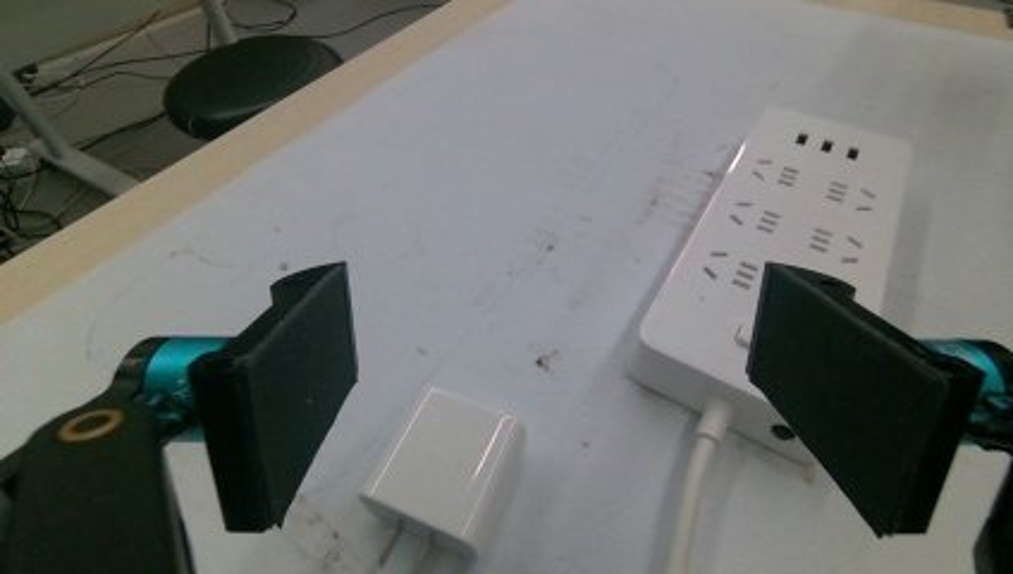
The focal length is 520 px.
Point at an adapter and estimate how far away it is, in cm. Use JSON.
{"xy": [443, 467], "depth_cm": 18.7}
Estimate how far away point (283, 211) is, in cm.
32.6
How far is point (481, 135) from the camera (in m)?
0.377
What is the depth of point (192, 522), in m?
0.201
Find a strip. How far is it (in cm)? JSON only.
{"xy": [784, 249], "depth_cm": 24.8}
